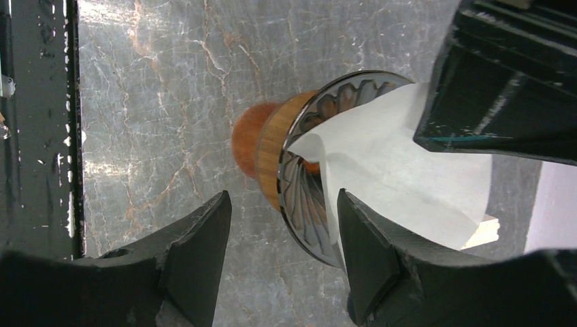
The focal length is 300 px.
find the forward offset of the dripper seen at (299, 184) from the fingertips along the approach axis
0.3 in.

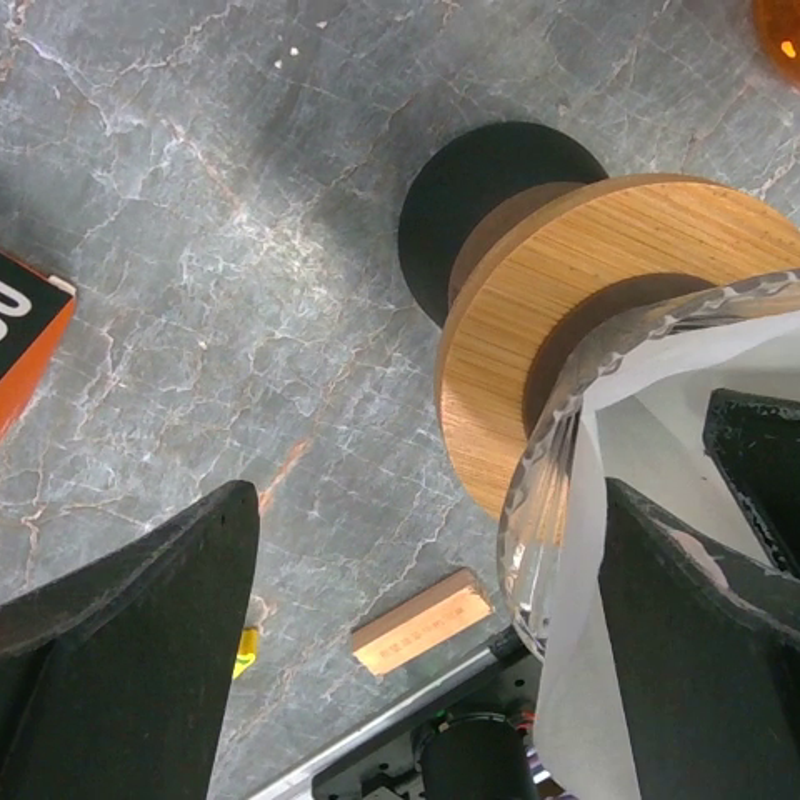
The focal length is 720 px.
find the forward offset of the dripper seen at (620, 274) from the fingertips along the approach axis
1.7 in.

